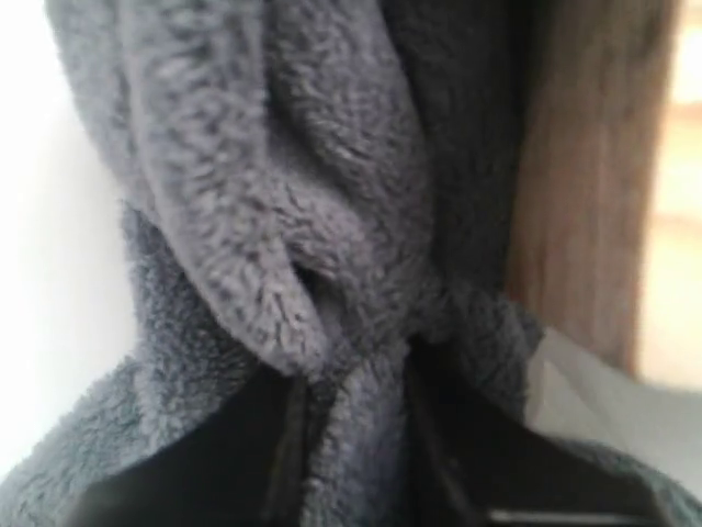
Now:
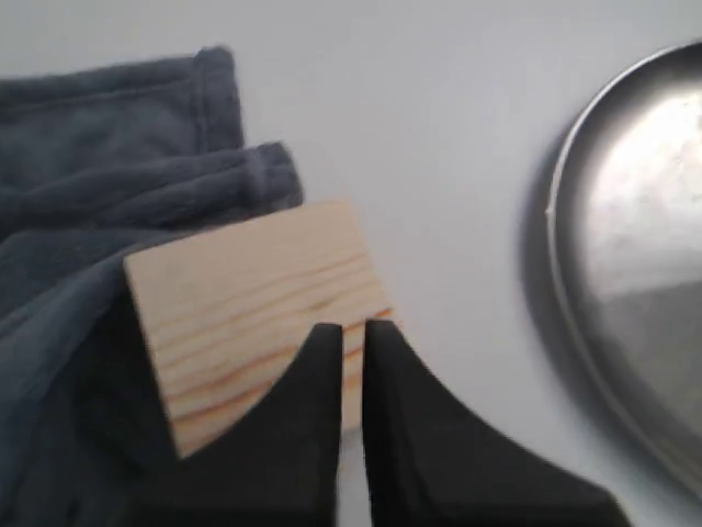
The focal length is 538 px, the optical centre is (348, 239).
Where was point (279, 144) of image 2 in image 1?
out of view
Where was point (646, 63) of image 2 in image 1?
out of view
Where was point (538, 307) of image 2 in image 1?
out of view
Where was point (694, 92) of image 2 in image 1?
out of view
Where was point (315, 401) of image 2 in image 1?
on the gripper
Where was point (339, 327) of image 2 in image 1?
on the gripper
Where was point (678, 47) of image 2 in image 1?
out of view
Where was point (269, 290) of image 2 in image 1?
out of view
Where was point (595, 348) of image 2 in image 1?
out of view
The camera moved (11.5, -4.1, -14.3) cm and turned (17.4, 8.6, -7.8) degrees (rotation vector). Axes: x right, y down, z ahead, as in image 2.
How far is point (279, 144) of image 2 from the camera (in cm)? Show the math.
In image 1: out of view, so can't triangulate
Estimated depth ≈ 28.0 cm
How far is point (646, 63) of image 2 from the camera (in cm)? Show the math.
In image 1: out of view, so can't triangulate
Estimated depth ≈ 29.1 cm
